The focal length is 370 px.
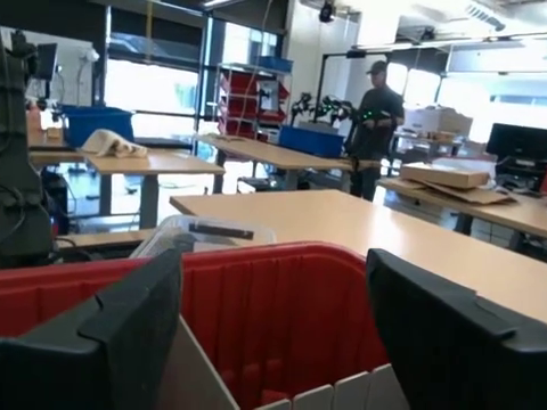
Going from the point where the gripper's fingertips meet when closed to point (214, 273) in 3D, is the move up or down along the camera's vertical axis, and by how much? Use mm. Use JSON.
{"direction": "down", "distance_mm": 50}

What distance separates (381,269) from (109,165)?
6.557 ft

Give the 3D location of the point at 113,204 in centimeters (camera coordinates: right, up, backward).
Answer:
(-141.8, 0.5, -320.4)

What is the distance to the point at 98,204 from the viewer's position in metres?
3.137

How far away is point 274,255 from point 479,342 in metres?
0.338

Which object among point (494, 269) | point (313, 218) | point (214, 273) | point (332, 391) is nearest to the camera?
point (332, 391)

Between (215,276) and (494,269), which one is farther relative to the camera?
(494,269)

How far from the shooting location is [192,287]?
14.00 inches

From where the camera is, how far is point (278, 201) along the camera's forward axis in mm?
1264

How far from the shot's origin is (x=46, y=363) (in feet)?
0.142

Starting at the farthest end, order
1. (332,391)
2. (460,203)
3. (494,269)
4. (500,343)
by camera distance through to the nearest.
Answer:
(460,203), (494,269), (332,391), (500,343)

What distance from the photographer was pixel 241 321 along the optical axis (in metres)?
0.394

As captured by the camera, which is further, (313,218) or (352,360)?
(313,218)

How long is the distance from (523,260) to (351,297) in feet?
2.568

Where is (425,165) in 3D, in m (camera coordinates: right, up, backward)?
(0.717, 0.187, -1.818)

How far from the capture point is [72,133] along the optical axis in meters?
2.166

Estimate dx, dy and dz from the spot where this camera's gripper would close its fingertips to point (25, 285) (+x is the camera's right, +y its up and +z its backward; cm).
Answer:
(-20.0, -4.7, -17.3)

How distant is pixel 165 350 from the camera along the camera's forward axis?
8.9cm

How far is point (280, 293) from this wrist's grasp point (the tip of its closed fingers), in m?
0.313

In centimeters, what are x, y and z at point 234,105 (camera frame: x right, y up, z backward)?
(-48.0, 120.0, -446.1)

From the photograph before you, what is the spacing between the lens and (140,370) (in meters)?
0.073

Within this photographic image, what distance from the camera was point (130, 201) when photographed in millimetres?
3265

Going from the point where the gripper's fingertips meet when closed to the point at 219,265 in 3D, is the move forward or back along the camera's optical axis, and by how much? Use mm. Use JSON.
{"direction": "forward", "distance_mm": 257}

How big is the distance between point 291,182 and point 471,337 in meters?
2.911

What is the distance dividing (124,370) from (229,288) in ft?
1.037

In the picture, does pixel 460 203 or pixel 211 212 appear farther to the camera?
pixel 460 203

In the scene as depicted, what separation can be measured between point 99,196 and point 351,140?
7.278 feet
